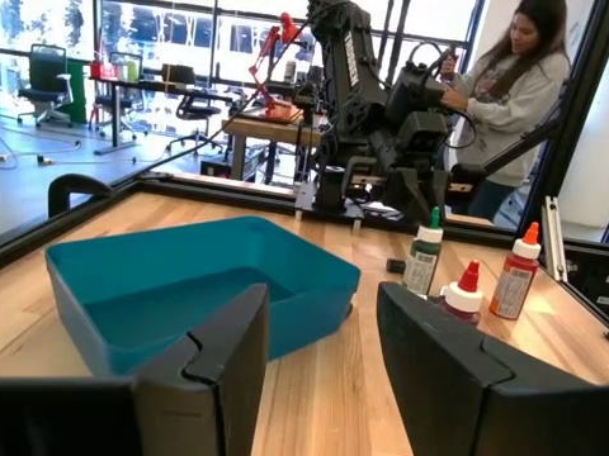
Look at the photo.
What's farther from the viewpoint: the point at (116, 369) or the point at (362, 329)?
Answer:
the point at (362, 329)
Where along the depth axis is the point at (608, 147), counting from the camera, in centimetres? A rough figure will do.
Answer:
340 cm
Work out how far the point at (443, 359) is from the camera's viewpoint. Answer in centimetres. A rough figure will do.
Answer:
7 cm
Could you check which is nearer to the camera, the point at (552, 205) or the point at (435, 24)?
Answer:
the point at (552, 205)
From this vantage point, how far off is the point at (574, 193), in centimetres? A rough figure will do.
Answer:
365 cm
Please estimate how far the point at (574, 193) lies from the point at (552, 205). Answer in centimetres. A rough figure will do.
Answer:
353 cm
